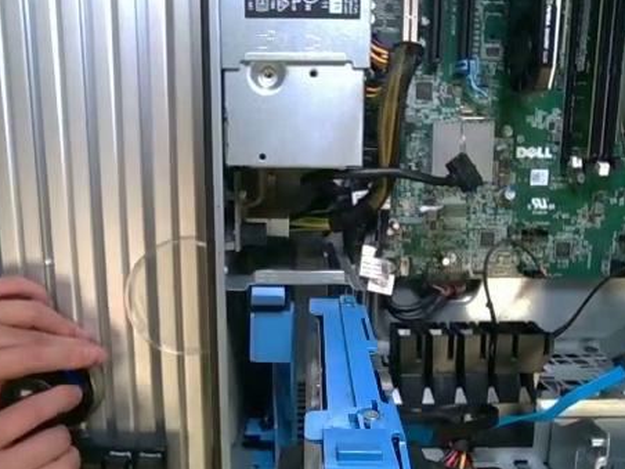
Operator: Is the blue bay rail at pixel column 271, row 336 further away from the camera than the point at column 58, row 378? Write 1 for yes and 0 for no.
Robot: 0
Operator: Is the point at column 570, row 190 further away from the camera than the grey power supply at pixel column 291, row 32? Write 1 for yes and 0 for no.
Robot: 1
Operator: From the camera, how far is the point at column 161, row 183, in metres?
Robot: around 0.424 metres
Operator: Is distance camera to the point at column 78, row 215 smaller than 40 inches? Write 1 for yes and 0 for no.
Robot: 1
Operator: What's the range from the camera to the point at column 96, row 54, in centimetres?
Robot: around 41.0 centimetres
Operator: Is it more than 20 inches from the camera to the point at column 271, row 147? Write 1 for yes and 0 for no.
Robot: 0
